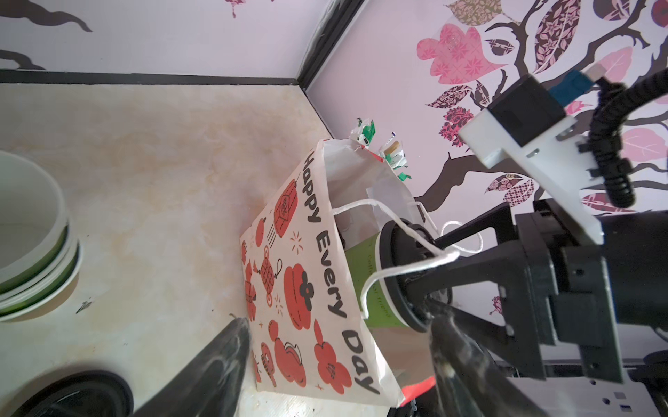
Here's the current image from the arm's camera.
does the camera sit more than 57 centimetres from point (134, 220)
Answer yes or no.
No.
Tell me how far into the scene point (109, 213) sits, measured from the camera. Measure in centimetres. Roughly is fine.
About 31 centimetres.
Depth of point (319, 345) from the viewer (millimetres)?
About 198 millimetres.
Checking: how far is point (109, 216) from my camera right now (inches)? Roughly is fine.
About 12 inches.
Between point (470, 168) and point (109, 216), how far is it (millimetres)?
About 684 millimetres.
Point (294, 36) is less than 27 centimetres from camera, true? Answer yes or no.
No.
